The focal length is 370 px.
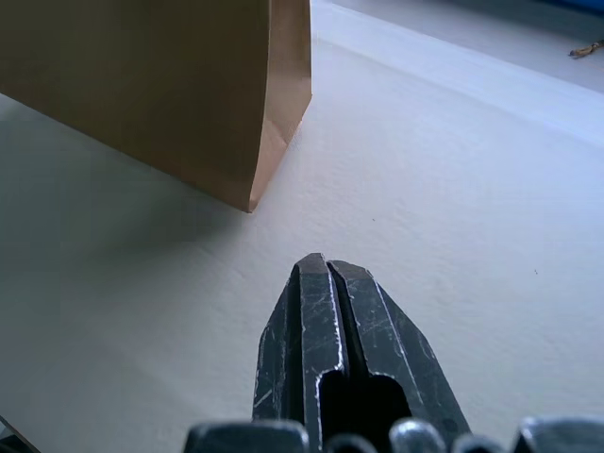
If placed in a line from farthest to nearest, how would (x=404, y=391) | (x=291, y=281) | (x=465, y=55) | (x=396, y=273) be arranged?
(x=465, y=55) > (x=396, y=273) > (x=291, y=281) > (x=404, y=391)

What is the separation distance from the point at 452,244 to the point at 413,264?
2.3cm

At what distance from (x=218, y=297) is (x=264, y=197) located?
5.8cm

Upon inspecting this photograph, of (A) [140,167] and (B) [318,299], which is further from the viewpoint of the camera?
(A) [140,167]

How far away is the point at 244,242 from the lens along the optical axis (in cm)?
18.1

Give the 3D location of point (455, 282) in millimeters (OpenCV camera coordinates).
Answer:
(72, 25, 168)

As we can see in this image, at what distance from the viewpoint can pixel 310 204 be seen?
192 mm

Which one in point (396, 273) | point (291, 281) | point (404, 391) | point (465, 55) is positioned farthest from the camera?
point (465, 55)

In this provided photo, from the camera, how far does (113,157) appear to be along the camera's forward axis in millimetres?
212

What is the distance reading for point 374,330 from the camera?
65mm

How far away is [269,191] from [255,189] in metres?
0.021

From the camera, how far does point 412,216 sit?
18.7 centimetres

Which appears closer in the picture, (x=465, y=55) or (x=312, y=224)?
(x=312, y=224)

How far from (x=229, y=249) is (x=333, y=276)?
0.348ft

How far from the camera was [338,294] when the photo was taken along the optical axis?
0.076 meters

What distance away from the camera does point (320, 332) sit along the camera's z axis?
0.211ft

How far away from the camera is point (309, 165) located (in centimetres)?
20.6

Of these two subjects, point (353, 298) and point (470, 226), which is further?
point (470, 226)

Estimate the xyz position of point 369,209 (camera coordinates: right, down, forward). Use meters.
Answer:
(0.037, -0.008, 0.190)

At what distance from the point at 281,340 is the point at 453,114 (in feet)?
0.701

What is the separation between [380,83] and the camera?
0.810 feet

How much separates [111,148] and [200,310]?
11.7 cm

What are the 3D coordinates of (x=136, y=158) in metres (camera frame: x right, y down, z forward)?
(-0.086, -0.037, 0.199)
